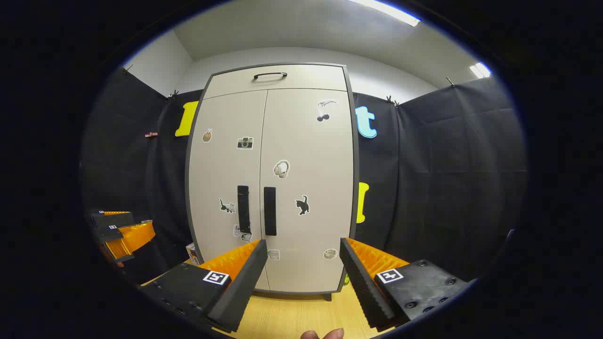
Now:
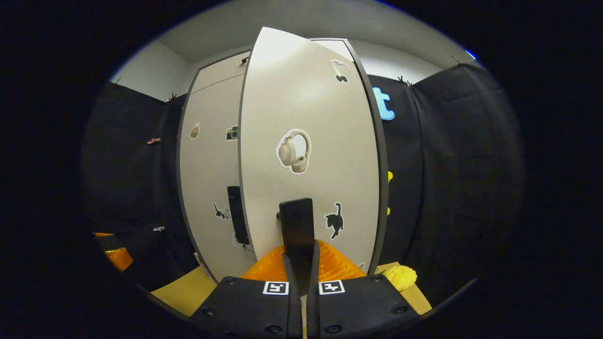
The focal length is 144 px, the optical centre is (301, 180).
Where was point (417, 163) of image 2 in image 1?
[391, 177]
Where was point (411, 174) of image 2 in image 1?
[386, 187]
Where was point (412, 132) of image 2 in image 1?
[390, 150]
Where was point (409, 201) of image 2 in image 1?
[381, 208]
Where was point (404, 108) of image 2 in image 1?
[387, 127]
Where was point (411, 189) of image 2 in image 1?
[383, 199]
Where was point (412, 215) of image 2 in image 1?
[384, 221]
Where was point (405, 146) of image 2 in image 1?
[381, 162]
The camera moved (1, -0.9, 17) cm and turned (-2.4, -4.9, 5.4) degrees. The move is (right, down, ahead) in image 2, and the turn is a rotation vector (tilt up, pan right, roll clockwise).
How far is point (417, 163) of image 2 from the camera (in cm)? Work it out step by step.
Match in image 1: (391, 177)
Lens distortion: too large to triangulate
Estimated depth ≈ 55.8 cm
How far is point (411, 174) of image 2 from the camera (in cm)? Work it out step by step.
Match in image 1: (386, 187)
Lens distortion: too large to triangulate
Estimated depth ≈ 57.7 cm
